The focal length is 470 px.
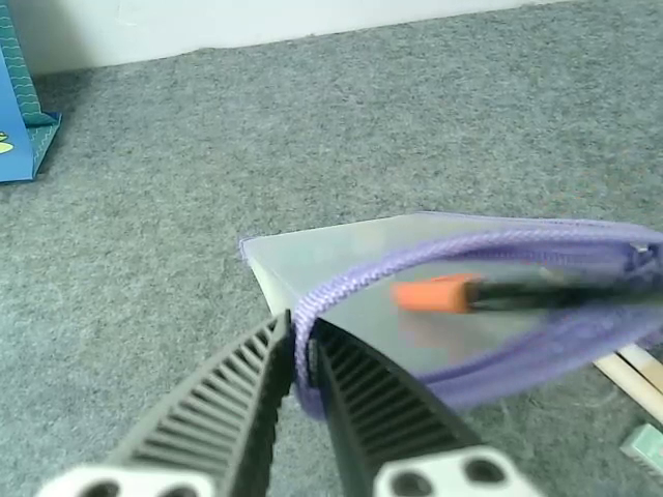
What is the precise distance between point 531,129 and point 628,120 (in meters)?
0.07

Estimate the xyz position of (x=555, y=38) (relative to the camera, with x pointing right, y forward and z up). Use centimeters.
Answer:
(20.7, 42.8, 19.1)

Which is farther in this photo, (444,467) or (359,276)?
(359,276)

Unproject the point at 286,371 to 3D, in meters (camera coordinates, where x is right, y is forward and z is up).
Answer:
(-0.011, 0.120, -0.031)

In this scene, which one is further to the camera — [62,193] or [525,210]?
[62,193]

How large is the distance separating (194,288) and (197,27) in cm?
27.2

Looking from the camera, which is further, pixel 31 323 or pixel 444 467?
pixel 31 323

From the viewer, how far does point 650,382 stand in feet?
0.84

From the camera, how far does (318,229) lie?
338 millimetres

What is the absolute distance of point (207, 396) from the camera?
96 millimetres

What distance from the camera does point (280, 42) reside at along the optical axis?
46.4cm

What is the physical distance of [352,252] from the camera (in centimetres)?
30.5

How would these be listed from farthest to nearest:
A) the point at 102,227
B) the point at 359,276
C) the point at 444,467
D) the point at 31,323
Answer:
the point at 102,227
the point at 31,323
the point at 359,276
the point at 444,467

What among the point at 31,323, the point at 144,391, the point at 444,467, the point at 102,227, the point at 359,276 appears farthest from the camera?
the point at 102,227

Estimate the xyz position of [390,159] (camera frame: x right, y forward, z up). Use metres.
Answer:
(0.048, 0.368, 0.070)

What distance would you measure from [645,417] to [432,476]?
24.2 centimetres

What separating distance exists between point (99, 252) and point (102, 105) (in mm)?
170

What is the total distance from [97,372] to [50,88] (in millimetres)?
314

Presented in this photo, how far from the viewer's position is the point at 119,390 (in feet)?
0.94

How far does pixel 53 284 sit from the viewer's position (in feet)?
1.09

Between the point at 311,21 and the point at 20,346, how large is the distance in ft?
1.21

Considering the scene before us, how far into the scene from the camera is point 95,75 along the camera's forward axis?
463mm

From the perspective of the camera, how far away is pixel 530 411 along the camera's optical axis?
258 millimetres
